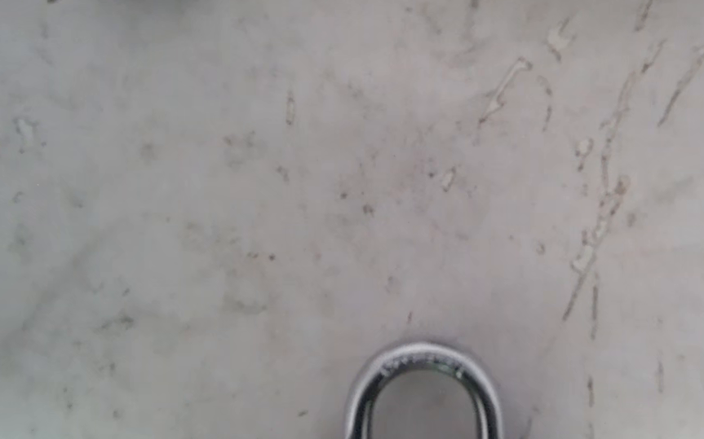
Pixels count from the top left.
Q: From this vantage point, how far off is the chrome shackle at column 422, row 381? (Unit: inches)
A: approximately 3.8 in
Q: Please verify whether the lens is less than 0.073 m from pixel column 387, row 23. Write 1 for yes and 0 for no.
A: 0
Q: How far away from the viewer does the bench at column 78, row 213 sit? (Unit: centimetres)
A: approximately 10.6 cm
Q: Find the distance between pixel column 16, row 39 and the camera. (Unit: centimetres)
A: approximately 10.6 cm
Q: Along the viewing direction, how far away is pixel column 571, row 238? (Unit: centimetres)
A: approximately 9.1 cm
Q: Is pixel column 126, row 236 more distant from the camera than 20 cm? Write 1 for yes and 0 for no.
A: 0
